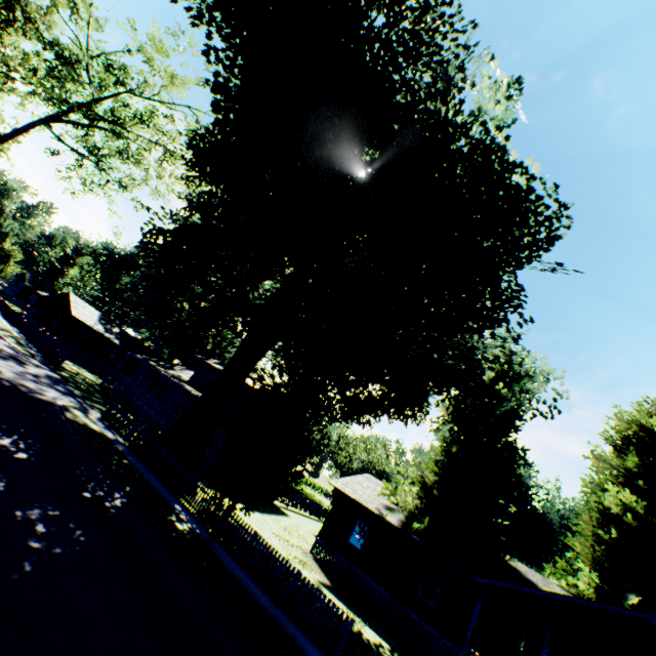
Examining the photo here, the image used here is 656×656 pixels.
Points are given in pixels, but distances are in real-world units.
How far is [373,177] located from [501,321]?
29.4 ft

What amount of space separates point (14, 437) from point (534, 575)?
2846 centimetres

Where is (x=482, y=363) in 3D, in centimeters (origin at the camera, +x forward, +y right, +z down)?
(2339, 1100, 252)

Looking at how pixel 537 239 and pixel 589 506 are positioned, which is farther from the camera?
pixel 589 506

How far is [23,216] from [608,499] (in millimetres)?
114303

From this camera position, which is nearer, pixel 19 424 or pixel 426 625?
pixel 19 424

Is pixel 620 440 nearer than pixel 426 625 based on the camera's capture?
No

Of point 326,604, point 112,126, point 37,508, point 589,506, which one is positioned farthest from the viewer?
point 589,506

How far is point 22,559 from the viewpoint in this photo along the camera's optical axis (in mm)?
6828

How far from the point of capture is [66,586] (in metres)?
6.85

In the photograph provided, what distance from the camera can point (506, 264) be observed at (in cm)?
1600

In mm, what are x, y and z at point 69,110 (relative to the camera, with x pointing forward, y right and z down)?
(22609, -17840, -15014)

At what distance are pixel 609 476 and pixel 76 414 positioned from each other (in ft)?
133

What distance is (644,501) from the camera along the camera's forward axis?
23828 mm

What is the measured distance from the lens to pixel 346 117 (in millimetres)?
14945

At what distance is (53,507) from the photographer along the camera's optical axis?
30.2 feet

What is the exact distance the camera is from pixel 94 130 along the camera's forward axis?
84.5ft

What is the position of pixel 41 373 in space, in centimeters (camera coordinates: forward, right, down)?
(2331, -2036, 324)

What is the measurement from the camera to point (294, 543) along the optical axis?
72.8 feet

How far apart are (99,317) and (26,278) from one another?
160 feet

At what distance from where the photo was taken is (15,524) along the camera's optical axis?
25.2ft

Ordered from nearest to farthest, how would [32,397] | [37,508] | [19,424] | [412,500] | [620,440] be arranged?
[37,508]
[19,424]
[32,397]
[412,500]
[620,440]

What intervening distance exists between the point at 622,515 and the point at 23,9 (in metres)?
52.4
